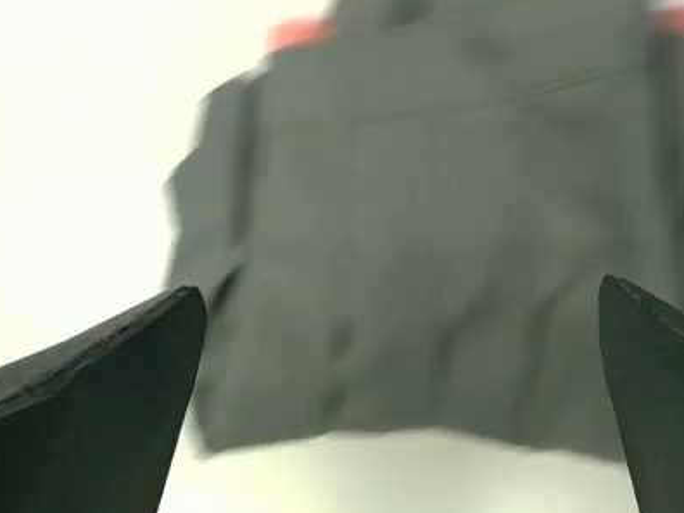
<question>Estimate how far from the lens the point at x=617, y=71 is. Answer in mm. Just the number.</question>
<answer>281</answer>
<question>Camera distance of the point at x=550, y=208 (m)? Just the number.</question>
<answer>0.288</answer>
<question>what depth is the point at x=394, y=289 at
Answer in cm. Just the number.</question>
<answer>29.3</answer>
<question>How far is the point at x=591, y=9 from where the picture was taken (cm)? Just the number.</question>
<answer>28.7</answer>
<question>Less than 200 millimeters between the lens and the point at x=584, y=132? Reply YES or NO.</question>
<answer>NO</answer>
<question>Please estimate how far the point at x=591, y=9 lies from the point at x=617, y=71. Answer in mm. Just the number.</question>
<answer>31</answer>
